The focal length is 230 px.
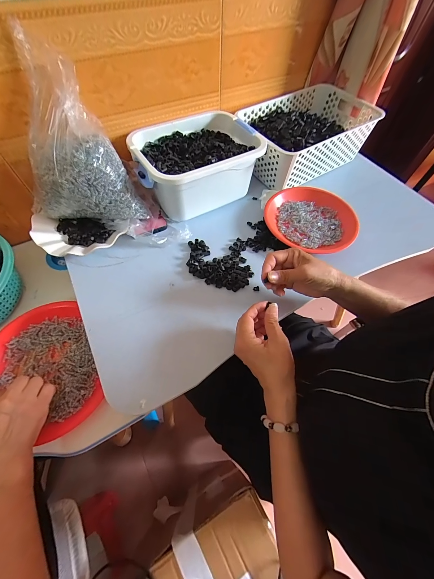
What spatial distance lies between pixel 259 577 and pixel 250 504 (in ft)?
0.324

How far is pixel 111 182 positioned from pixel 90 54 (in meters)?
0.197

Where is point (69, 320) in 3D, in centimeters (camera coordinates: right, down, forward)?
(-28.5, 6.0, 44.9)

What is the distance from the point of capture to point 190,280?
1.442 ft

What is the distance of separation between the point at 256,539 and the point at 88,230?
0.675 meters

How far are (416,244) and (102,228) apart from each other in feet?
2.288

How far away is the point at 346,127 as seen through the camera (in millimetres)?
600

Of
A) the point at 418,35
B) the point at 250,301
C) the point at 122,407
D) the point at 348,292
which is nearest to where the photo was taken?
the point at 122,407

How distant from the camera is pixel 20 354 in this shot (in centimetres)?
41.5

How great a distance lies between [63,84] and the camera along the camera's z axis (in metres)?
0.362

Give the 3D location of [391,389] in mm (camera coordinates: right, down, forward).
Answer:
(248, 142, 330)

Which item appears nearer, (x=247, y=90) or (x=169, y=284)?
(x=169, y=284)

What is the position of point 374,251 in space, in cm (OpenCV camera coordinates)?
(38.8, -9.4, 57.2)

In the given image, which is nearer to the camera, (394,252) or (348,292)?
(348,292)

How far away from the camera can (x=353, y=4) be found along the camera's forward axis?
0.444 meters

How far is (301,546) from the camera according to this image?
0.827 feet

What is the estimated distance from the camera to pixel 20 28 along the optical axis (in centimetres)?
31.8

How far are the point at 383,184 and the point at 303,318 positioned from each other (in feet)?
1.237

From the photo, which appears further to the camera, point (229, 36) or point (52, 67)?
point (229, 36)

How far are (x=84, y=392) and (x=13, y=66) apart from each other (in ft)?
1.677

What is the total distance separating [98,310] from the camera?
392mm

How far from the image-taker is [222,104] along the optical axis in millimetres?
538

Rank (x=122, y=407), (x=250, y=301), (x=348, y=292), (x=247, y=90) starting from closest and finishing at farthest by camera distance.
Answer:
(x=122, y=407), (x=348, y=292), (x=250, y=301), (x=247, y=90)
